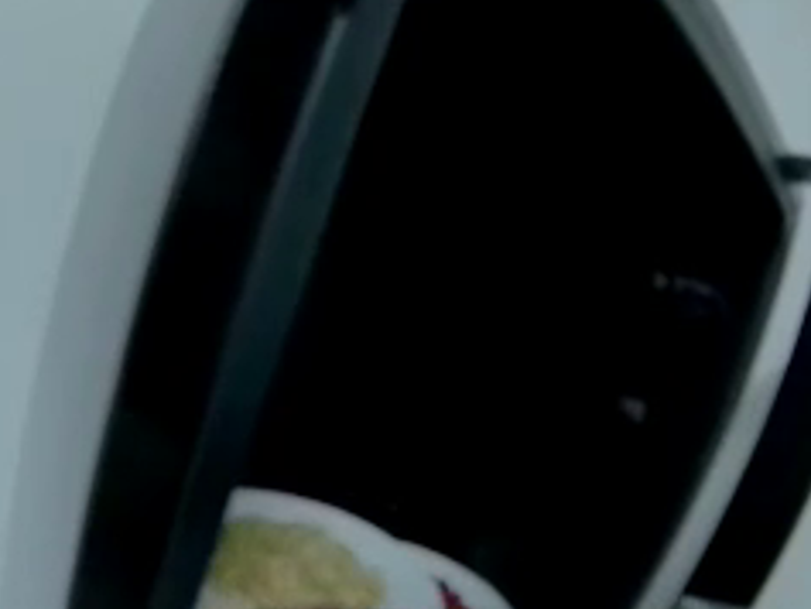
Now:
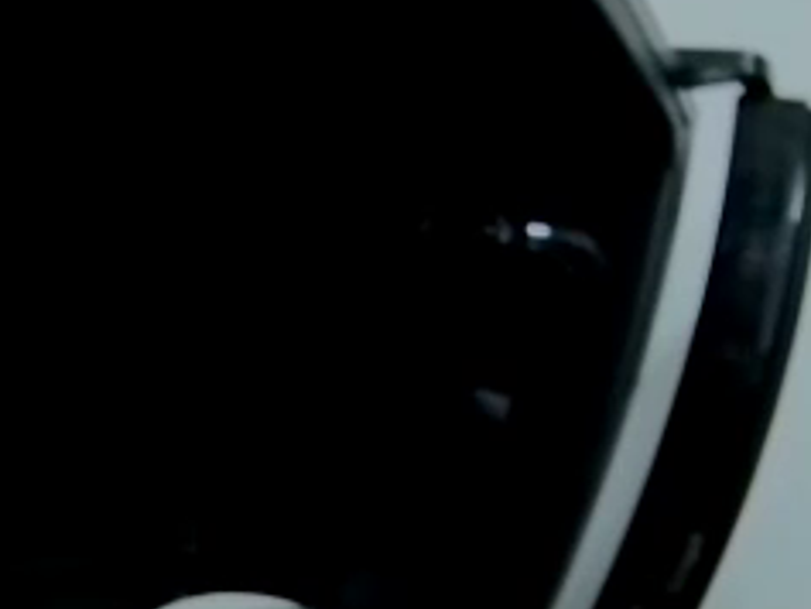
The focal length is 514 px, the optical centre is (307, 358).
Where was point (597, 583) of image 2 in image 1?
[694, 556]
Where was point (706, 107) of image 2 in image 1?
[810, 200]
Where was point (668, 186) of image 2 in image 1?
[776, 260]
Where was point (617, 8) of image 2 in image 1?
[753, 130]
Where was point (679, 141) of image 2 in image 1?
[787, 224]
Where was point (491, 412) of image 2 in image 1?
[630, 415]
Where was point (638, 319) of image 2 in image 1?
[744, 357]
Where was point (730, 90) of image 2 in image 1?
out of view
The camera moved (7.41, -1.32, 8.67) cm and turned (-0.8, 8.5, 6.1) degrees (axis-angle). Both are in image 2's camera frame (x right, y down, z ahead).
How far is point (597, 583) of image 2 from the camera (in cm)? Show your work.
Same point in image 1: (694, 556)
Lens distortion: too large to triangulate
Estimated depth ≈ 22.9 cm
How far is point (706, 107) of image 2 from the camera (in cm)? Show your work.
Same point in image 1: (810, 200)
Lens distortion: too large to triangulate
Estimated depth ≈ 20.6 cm
